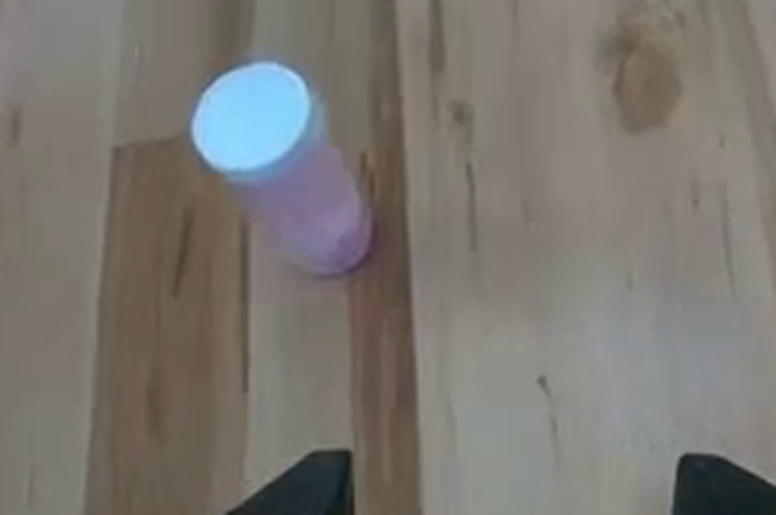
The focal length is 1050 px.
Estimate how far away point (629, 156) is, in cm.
26.4
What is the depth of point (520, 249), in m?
0.26
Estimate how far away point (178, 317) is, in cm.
27.5
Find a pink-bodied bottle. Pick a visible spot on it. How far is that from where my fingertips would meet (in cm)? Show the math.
Where the fingertips would meet: at (535, 506), depth ≈ 11.0 cm
Pink-bodied bottle: at (255, 127), depth ≈ 21.8 cm
Forward = object depth - fingertip depth = 21.8 - 11.0 = 10.8 cm
Right of the fingertips ≈ -4.8 cm
Down from the fingertips ≈ -6.0 cm
Total distance = √(forward² + right² + down²) = √(10.8² + (-4.8)² + (-6.0)²) = 13.3 cm
